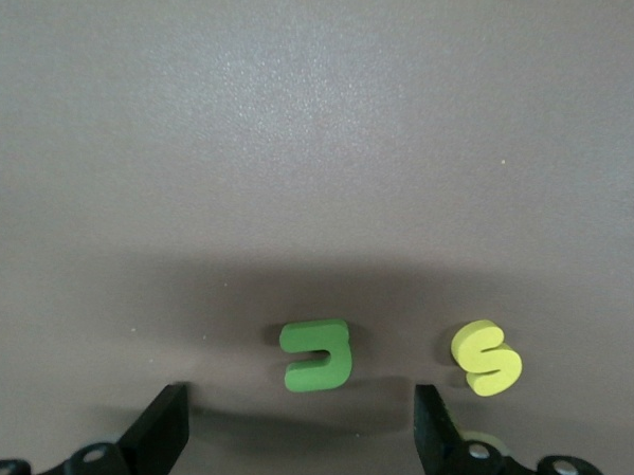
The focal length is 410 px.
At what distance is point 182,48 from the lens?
0.448ft

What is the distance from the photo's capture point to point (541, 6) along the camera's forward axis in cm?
13.6

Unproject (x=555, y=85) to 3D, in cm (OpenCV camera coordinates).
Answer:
(8.2, -5.2, 13.8)

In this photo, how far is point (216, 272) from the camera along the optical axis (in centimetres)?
14.4

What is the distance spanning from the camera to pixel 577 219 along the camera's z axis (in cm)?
14.3

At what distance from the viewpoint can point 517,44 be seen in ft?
0.45

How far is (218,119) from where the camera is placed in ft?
0.46

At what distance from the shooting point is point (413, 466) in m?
0.15

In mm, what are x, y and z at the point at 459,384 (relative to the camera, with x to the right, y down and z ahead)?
(53, 54, 149)

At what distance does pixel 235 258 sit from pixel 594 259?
0.421 feet

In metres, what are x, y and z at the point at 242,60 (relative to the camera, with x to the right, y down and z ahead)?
(-0.025, -0.059, 0.137)

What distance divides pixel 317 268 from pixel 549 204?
8.5cm

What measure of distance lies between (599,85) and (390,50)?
0.07 m

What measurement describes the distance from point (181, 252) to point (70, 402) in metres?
0.07

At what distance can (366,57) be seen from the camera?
13.7 cm

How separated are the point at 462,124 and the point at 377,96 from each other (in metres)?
0.03

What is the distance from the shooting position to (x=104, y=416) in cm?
14.8

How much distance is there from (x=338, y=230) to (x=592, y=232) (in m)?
0.09
